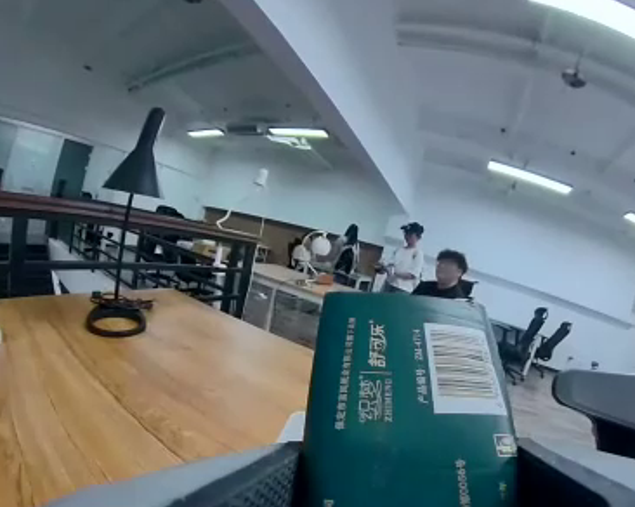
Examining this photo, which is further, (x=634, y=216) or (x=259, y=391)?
(x=634, y=216)

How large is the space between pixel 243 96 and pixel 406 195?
3.450 meters

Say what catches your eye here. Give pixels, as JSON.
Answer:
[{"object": "packet", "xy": [405, 448]}]

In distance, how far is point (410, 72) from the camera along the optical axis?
9.768 ft

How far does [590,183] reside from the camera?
2.632m

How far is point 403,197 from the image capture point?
4318mm

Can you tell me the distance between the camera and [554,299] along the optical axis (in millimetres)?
3398

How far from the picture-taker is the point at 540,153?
9.719ft

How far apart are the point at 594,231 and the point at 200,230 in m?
5.777

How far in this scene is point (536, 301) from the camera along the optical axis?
3.553 m

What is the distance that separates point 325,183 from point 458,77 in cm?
346.4

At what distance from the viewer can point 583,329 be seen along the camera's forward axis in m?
3.036

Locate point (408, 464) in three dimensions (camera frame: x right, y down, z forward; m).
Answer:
(0.026, 0.071, 0.067)

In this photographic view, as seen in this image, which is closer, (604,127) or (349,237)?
(604,127)

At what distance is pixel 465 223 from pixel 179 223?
4.487 m

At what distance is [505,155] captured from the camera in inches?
128.60

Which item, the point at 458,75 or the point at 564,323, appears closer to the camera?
the point at 458,75

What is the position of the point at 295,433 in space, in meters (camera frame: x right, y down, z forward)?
(-0.040, 0.217, 0.288)
